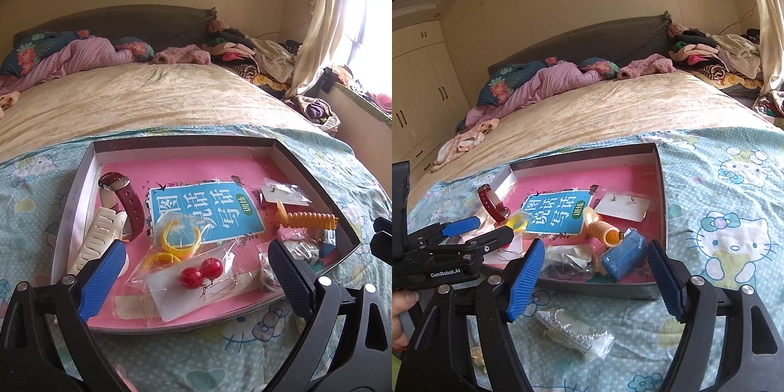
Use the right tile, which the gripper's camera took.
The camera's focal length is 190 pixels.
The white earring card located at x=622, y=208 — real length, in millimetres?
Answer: 63 millimetres
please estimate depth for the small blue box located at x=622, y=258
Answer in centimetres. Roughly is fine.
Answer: 15 centimetres
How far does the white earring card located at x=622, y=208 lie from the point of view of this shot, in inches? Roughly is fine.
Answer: 9 inches
